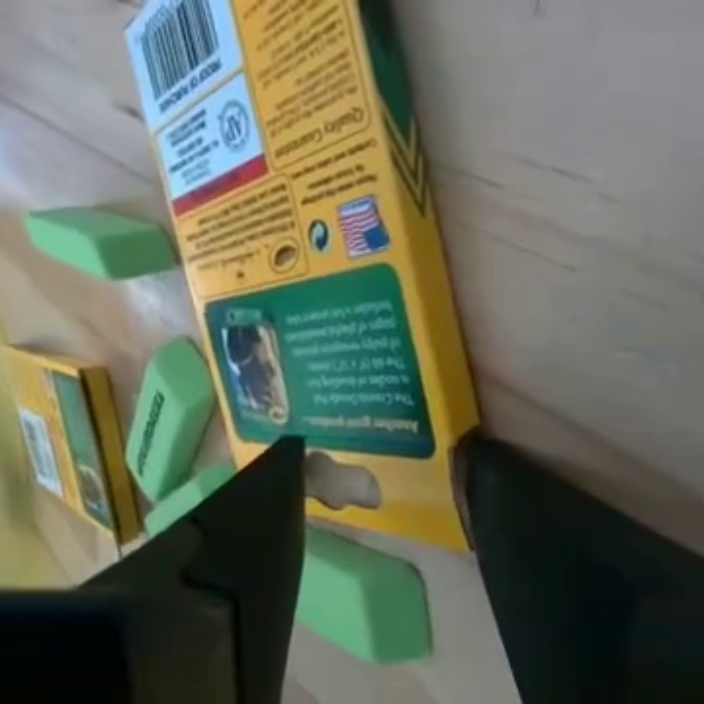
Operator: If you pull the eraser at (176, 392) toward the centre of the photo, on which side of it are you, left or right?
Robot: Right
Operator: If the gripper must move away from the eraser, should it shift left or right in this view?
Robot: Right
